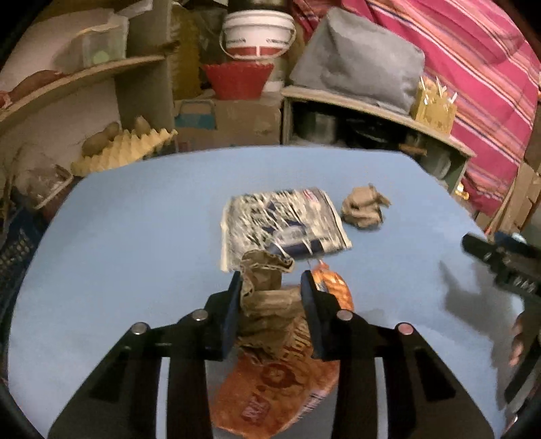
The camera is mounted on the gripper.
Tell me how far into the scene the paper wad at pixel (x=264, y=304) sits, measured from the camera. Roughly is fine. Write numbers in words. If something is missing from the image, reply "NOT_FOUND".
ten centimetres
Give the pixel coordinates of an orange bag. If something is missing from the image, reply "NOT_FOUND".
(x=280, y=388)
